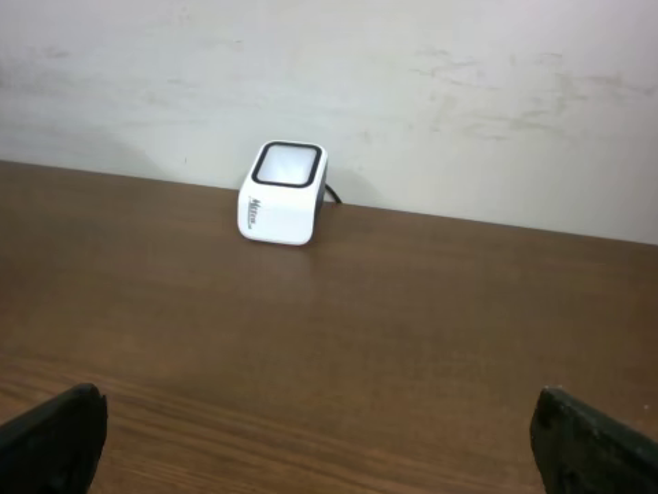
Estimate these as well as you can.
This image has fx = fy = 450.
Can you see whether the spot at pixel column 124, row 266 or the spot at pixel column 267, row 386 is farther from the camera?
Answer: The spot at pixel column 124, row 266.
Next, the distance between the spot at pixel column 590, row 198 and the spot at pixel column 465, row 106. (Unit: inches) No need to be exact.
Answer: 8 inches.
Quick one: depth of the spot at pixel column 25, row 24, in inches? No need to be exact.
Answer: 24 inches.
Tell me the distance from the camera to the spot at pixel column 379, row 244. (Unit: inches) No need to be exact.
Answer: 21 inches.
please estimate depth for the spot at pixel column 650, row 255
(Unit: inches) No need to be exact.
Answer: 22 inches.
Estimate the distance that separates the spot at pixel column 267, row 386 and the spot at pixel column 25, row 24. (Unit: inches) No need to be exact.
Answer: 25 inches.
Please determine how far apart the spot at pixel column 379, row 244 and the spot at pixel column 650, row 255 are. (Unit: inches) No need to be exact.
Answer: 13 inches.
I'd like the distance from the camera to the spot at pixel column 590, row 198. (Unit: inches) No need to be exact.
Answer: 23 inches.
